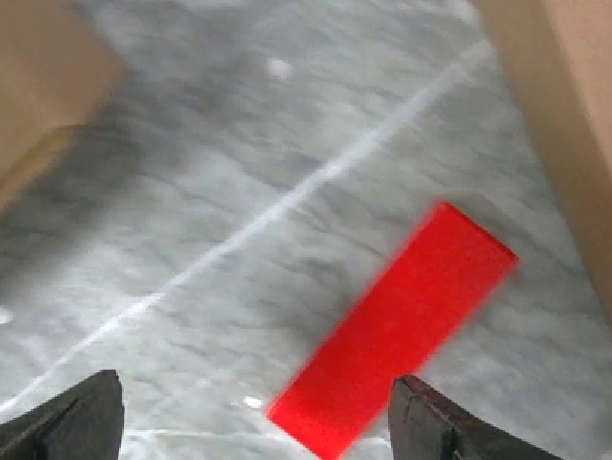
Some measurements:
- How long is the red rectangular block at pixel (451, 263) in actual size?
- That's around 8.5 centimeters.
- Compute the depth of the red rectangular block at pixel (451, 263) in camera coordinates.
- Somewhere near 16.8 centimeters.
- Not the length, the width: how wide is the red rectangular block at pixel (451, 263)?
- Looks like 2.7 centimeters.
